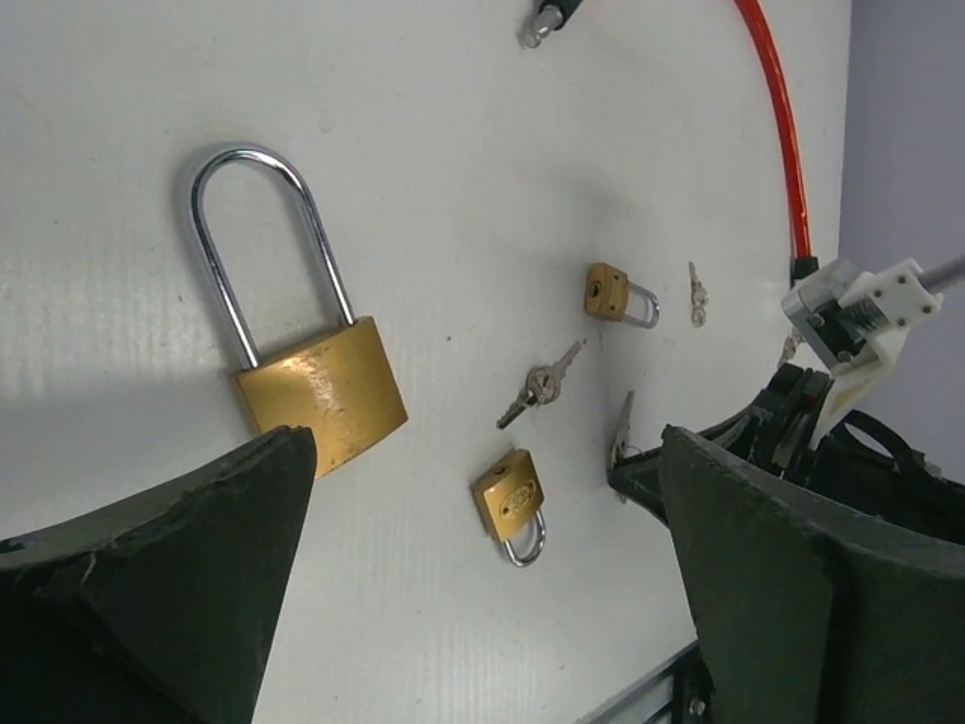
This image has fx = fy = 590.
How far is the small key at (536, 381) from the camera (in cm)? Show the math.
Real size ~ 2.0 cm
Edge pixels: (530, 370), (549, 402)
Size in the image = sqrt((549 - 530)**2 + (402 - 370)**2) = 37 px
Distance = focal length * real size / size in the image = 590 * 2.0 / 37 = 31.9 cm
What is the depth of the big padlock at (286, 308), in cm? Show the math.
Real size ~ 11.3 cm
Edge pixels: (219, 150), (350, 459)
Size in the image = sqrt((350 - 219)**2 + (459 - 150)**2) = 336 px
Distance = focal length * real size / size in the image = 590 * 11.3 / 336 = 19.8 cm
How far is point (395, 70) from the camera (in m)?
0.241
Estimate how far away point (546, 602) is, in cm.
32.9
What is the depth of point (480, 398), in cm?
28.5
